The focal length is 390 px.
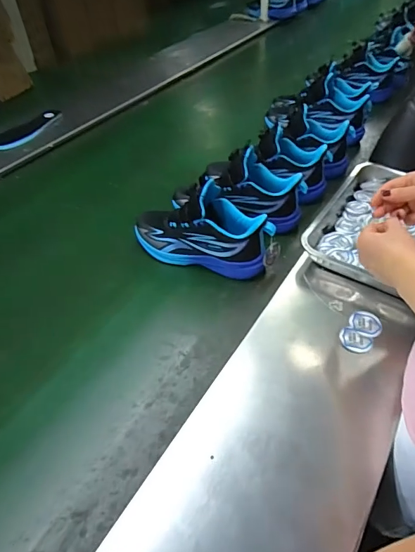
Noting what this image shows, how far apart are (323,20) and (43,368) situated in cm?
200.4

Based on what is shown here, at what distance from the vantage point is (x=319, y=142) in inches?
34.04

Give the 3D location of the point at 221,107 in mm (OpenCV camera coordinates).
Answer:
(83, -967, 2258)

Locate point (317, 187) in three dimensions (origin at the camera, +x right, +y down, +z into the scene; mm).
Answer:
(243, -196, 868)

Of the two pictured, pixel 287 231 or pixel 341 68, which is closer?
pixel 287 231

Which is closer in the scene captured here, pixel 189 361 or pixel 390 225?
pixel 390 225

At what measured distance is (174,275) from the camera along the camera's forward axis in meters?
0.74

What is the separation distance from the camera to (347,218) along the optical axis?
0.78 m

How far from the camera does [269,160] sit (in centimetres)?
81.8

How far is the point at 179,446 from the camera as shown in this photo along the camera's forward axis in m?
0.50

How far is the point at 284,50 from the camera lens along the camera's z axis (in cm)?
183.7

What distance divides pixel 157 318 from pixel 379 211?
0.40m

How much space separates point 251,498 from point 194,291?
35.8 centimetres

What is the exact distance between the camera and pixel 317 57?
5.554 ft

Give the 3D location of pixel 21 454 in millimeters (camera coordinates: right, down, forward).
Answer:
(-292, 280, 617)

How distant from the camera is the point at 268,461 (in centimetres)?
49.0

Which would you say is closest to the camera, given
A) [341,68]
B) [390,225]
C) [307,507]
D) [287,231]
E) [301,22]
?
[307,507]

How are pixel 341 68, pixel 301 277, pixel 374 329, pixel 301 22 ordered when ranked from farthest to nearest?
1. pixel 301 22
2. pixel 341 68
3. pixel 301 277
4. pixel 374 329

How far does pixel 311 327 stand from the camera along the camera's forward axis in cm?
62.1

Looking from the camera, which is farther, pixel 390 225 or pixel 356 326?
pixel 356 326

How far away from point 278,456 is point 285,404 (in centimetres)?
6.8

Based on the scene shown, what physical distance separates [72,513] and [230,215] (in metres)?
0.51

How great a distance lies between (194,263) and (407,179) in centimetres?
37.1
